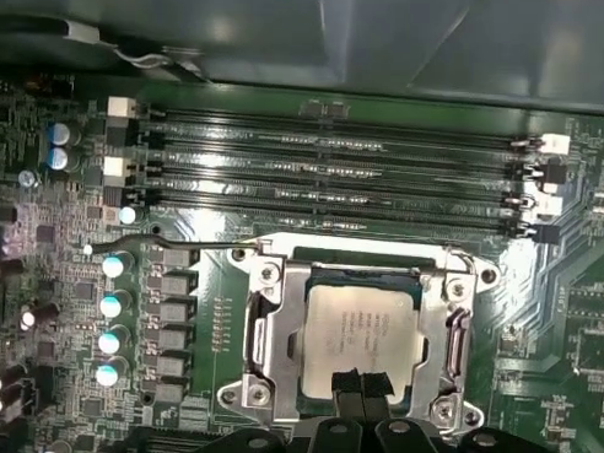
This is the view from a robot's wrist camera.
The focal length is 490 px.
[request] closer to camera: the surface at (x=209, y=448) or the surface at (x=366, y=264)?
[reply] the surface at (x=209, y=448)
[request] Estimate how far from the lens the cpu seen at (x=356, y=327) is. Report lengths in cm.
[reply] 17.9 centimeters
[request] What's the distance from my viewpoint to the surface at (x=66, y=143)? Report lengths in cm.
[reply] 18.1 centimeters
